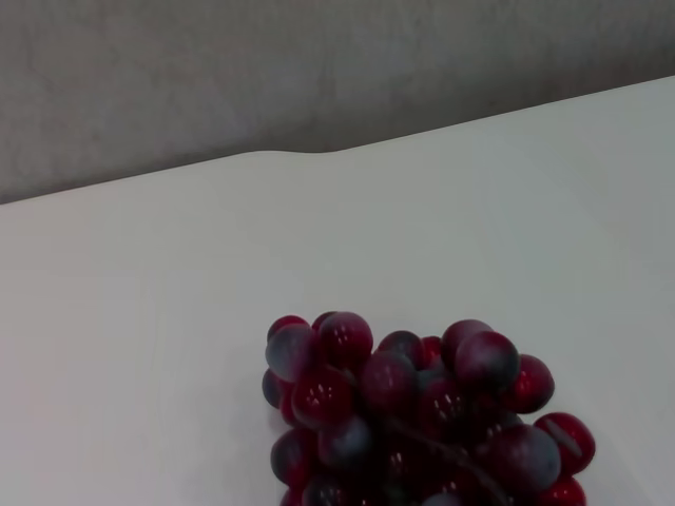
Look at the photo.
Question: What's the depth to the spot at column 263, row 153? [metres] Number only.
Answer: 0.423

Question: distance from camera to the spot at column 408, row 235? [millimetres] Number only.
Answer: 342

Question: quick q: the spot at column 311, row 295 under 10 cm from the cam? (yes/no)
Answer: No

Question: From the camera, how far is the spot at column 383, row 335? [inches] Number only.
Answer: 11.3

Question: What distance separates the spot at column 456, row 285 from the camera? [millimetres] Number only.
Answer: 309

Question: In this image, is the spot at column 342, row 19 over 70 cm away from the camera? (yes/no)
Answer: No

